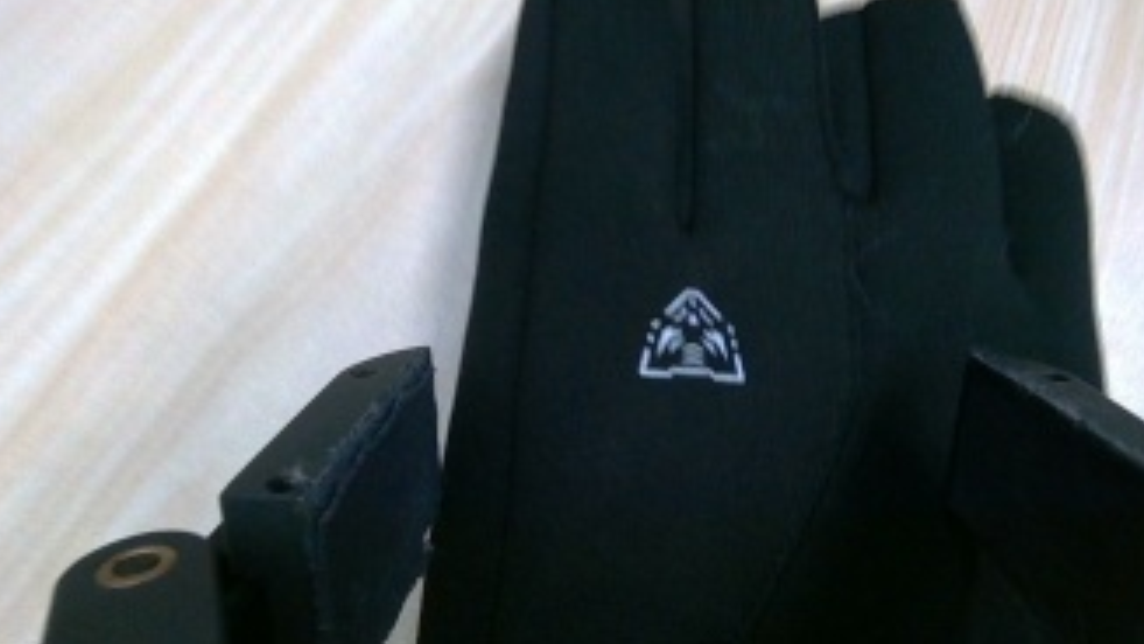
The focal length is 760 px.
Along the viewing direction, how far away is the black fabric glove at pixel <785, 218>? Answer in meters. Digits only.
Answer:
0.116
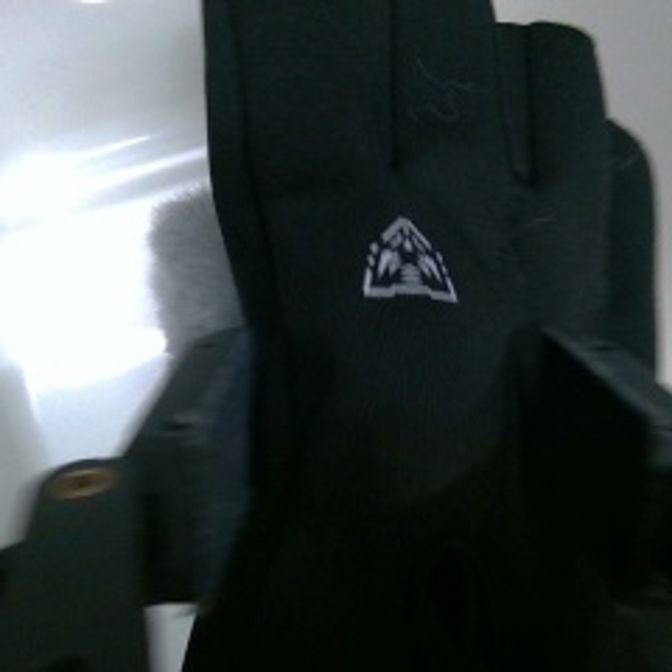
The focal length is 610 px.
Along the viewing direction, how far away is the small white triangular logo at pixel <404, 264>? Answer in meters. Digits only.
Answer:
0.114
